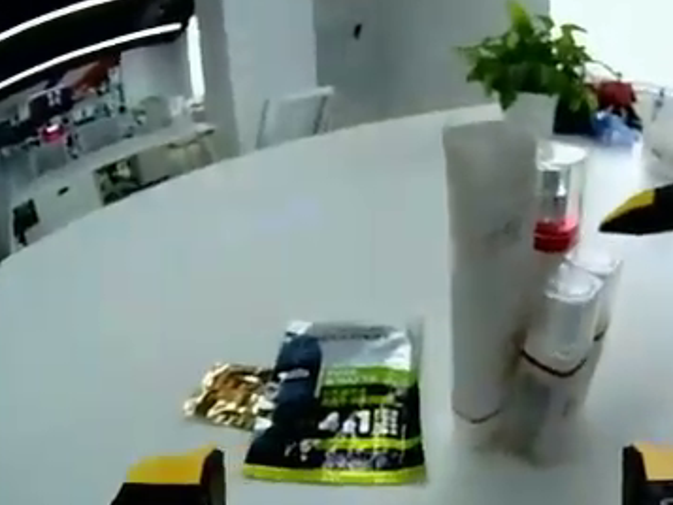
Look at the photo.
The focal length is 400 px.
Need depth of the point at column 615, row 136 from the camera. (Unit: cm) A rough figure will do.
Around 86 cm
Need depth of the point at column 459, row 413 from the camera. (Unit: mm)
Around 205 mm
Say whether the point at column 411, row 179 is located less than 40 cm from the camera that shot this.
No
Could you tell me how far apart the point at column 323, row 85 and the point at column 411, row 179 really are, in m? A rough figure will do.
Around 3.01 m
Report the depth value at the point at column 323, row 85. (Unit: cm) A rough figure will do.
Around 336 cm
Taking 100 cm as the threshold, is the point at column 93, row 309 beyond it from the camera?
No
